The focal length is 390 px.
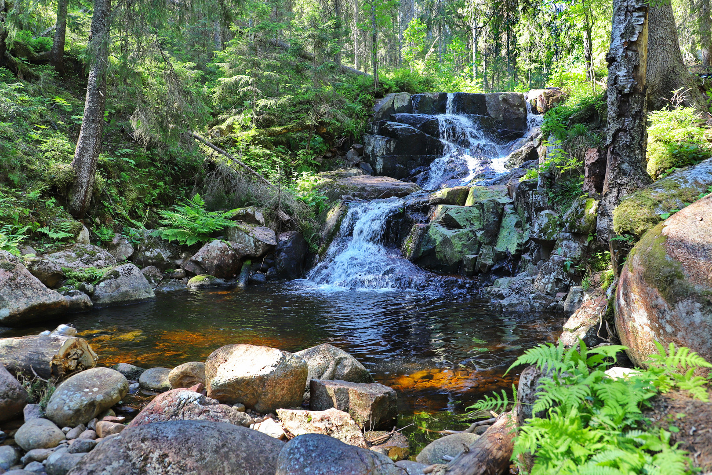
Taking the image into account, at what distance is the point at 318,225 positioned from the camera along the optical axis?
1321 cm

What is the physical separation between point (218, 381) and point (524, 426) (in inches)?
114

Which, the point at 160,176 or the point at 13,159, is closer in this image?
the point at 13,159

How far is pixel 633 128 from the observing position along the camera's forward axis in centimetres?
534

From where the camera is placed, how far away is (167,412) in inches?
137

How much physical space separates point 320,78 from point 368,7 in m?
7.43

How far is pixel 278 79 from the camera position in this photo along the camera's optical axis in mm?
15758

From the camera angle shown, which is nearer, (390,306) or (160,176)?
(390,306)

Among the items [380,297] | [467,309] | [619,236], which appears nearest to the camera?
[619,236]

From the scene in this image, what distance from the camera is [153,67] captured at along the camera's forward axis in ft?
35.0

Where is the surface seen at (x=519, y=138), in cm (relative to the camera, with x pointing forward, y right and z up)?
(1739, 732, 444)

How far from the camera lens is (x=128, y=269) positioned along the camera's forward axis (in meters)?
9.12

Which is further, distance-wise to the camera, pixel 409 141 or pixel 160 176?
pixel 409 141

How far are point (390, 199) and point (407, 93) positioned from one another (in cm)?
891

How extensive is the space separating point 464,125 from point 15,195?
1605cm

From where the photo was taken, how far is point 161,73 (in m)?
10.8

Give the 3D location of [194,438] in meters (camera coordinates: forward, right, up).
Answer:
(2.60, -1.08, -1.35)

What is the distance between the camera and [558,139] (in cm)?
887

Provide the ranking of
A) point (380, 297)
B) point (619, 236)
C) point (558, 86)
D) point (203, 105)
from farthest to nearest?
point (558, 86) > point (203, 105) > point (380, 297) > point (619, 236)

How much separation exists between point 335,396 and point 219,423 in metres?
1.32

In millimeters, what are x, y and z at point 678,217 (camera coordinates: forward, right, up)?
(3258, 2707, 172)

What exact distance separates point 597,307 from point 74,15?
17.9 m

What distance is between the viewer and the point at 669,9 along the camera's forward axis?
8125 millimetres
